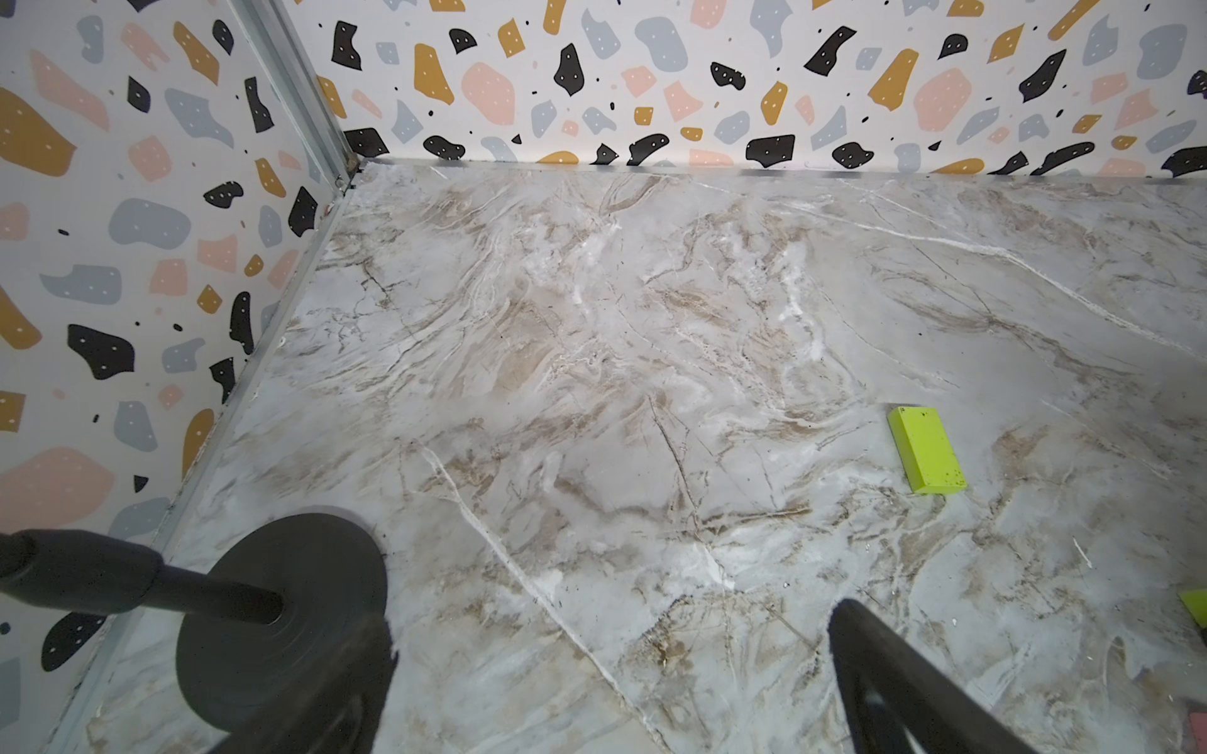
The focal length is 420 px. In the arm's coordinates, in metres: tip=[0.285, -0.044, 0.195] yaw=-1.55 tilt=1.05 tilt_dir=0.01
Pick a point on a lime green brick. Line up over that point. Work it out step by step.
Lime green brick: pixel (924, 446)
Spot straight below the gripper: (590, 667)
Offset right in the picture ≈ 0.239 m
Offset up in the picture ≈ 0.126 m
Picture right, in the arm's axes = (cos(yaw), sin(yaw)) = (cos(-1.55), sin(-1.55)) = (0.021, -1.000)
Picture up, in the arm's axes = (-sin(yaw), cos(yaw)) = (1.000, 0.021)
Move = offset right × picture right + offset up × picture up = 0.239 × (0.021, -1.000) + 0.126 × (1.000, 0.021) = (0.131, -0.236) m
New position = tip + move = (0.285, -0.044) + (0.131, -0.236) = (0.416, -0.280) m
Length of the move = √(0.131² + (-0.236)²) = 0.270 m
Lined up before the move (within 0.02 m)? 0.270 ≥ 0.02, so no
